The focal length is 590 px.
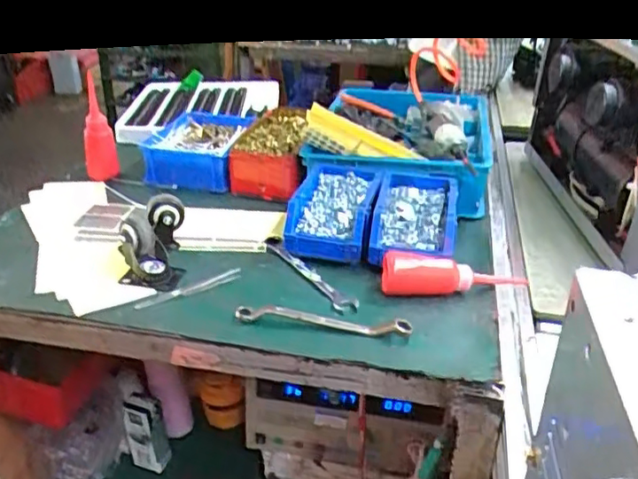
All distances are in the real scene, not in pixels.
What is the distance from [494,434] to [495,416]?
0.022m

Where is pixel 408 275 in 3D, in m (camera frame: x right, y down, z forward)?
(0.102, 0.041, 0.672)

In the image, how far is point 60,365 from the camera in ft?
3.173

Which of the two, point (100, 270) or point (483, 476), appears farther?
point (100, 270)

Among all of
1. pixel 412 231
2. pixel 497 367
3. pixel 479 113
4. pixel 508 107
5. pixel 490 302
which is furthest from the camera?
pixel 508 107

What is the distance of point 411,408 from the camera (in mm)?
852

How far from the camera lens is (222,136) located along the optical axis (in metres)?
0.960

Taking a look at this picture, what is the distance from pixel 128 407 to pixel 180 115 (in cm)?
48.8

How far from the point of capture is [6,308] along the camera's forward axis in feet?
2.144

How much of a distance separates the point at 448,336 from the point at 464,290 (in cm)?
8.3

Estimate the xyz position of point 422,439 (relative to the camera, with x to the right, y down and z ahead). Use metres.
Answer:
(0.150, 0.290, 0.862)

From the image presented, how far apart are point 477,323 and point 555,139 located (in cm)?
41.2

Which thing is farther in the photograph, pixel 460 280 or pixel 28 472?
pixel 28 472

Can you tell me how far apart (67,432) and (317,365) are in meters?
0.566

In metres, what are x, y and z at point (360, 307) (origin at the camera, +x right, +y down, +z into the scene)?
(0.045, 0.074, 0.653)

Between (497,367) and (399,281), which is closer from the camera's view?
(497,367)

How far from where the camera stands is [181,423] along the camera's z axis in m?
1.040

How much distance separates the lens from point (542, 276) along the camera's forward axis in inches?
30.10

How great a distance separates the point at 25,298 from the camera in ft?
2.179

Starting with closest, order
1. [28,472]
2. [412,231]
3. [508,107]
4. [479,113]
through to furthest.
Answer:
[412,231]
[28,472]
[479,113]
[508,107]

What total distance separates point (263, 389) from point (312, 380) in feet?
0.973

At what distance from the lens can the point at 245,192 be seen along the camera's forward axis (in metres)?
0.883

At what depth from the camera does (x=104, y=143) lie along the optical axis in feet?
3.017
